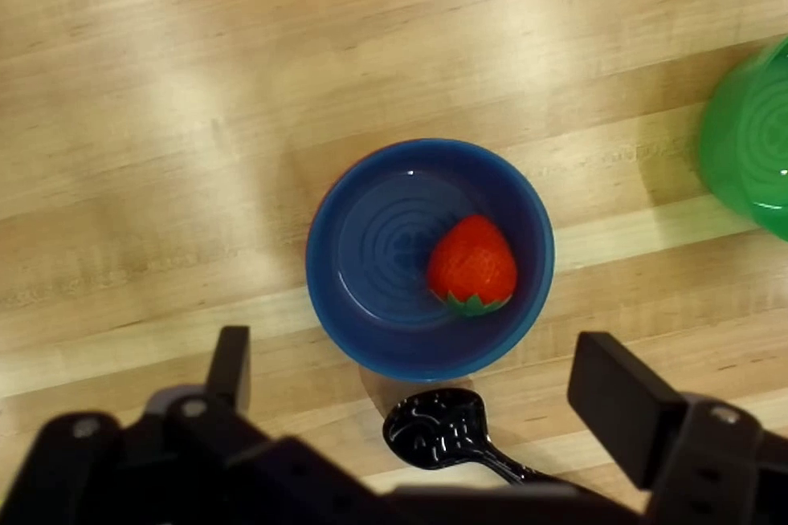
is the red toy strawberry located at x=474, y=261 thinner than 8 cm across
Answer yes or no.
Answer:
Yes
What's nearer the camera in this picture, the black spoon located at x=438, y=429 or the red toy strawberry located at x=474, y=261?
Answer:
It looks like the red toy strawberry is nearer.
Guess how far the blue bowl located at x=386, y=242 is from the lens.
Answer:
About 32 cm.
